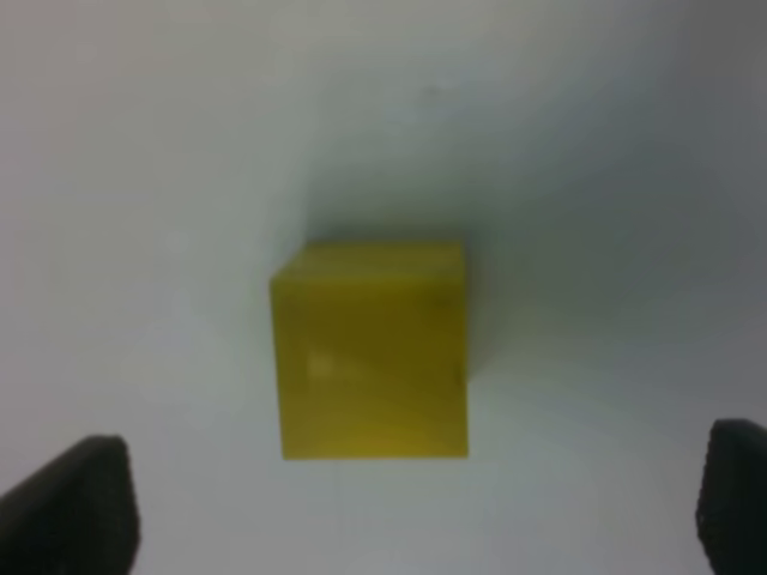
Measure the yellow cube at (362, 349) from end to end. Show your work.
True size: about 3.8 cm
Edges: (276, 351), (466, 348)
Size in the image = sqrt((466 - 276)^2 + (351 - 348)^2) = 190 px
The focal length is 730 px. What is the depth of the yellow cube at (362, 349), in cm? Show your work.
Depth = focal length * true size / size in the image = 730 * 3.8 / 190 = 14.6 cm
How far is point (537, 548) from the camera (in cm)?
18.0
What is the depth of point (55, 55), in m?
0.167
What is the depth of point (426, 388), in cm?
14.3
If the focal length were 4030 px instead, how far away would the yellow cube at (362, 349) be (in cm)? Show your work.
Depth = focal length * true size / size in the image = 4030 * 3.8 / 190 = 80.6 cm
